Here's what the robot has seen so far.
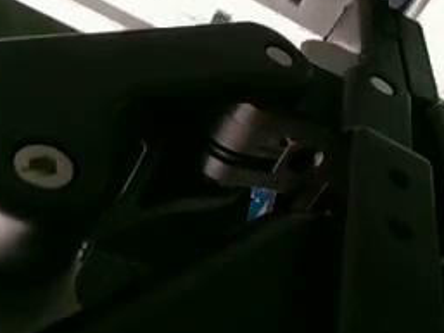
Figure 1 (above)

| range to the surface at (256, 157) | 11.4 cm |
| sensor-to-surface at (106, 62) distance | 9.6 cm |
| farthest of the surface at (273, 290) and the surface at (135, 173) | the surface at (135, 173) |
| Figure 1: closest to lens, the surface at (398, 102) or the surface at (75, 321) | the surface at (75, 321) |
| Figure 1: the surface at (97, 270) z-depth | 8.6 cm |
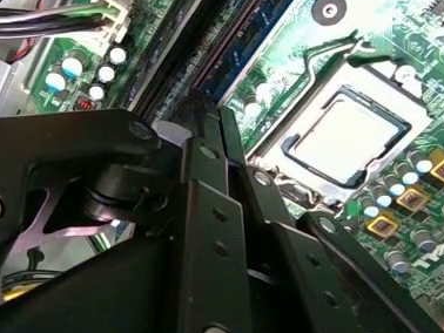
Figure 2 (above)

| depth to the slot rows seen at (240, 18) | 16.6 cm |
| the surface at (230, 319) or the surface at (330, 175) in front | the surface at (230, 319) |
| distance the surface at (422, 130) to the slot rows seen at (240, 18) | 8.6 cm |
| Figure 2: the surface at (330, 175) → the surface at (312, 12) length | 7.0 cm |
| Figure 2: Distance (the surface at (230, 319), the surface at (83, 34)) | 10.3 cm |
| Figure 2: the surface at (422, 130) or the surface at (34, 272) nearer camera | the surface at (422, 130) |
